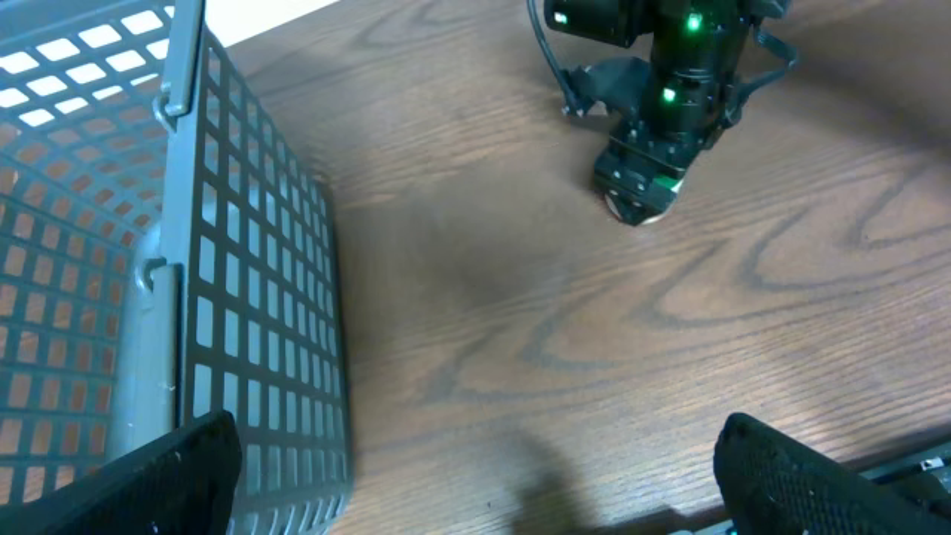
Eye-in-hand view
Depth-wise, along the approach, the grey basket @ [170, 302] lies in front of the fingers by 106 millimeters.
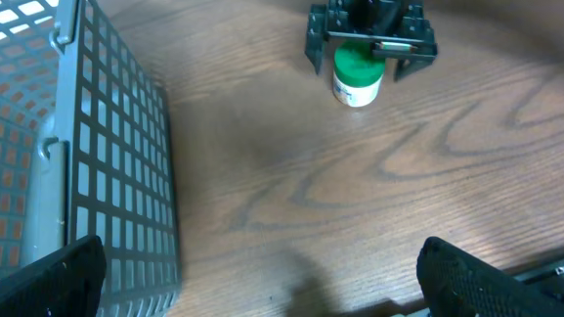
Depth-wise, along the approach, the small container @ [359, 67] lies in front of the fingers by 316 millimeters.
